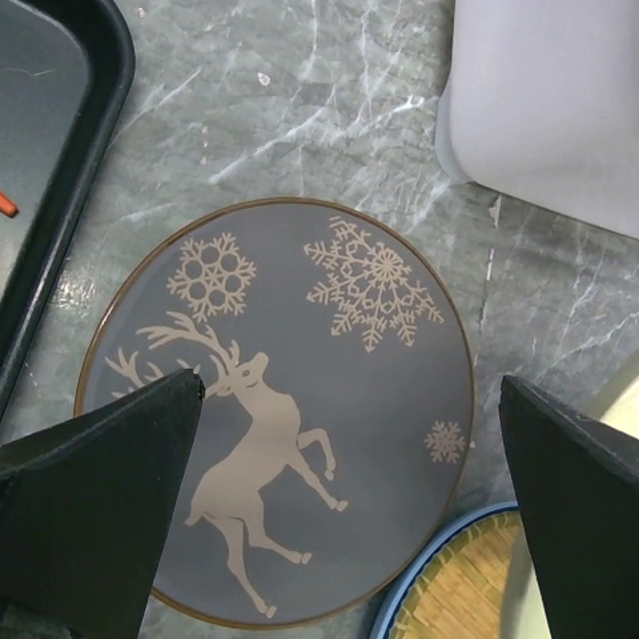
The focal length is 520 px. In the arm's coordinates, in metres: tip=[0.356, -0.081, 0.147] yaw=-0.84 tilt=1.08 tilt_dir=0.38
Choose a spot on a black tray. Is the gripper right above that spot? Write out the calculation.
Black tray: at (39, 69)
Going straight down, the gripper lands at: (223, 378)
Error right in the image ≈ -0.085 m
Error up in the image ≈ 0.133 m
Image right, in the arm's axes = (cos(yaw), sin(yaw)) = (cos(-0.84), sin(-0.84)) = (0.667, -0.745)
Image up, in the arm's axes = (-sin(yaw), cos(yaw)) = (0.745, 0.667)
Move = error right × image right + error up × image up = -0.085 × (0.667, -0.745) + 0.133 × (0.745, 0.667) = (0.042, 0.152) m
Goal = tip + move = (0.356, -0.081) + (0.042, 0.152) = (0.398, 0.071) m
Length of the move = √(0.042² + 0.152²) = 0.158 m
Lined up (within 0.02 m)? 0.158 ≥ 0.02, so no
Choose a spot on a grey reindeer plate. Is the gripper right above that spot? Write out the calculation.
Grey reindeer plate: at (320, 329)
Going straight down, the gripper lands at: (223, 378)
Error right in the image ≈ 0.051 m
Error up in the image ≈ 0.027 m
Image right, in the arm's axes = (cos(yaw), sin(yaw)) = (cos(-0.84), sin(-0.84)) = (0.667, -0.745)
Image up, in the arm's axes = (-sin(yaw), cos(yaw)) = (0.745, 0.667)
Move = error right × image right + error up × image up = 0.051 × (0.667, -0.745) + 0.027 × (0.745, 0.667) = (0.054, -0.020) m
Goal = tip + move = (0.356, -0.081) + (0.054, -0.020) = (0.410, -0.101) m
Length of the move = √(0.054² + (-0.020)²) = 0.058 m
Lined up (within 0.02 m)? 0.058 ≥ 0.02, so no
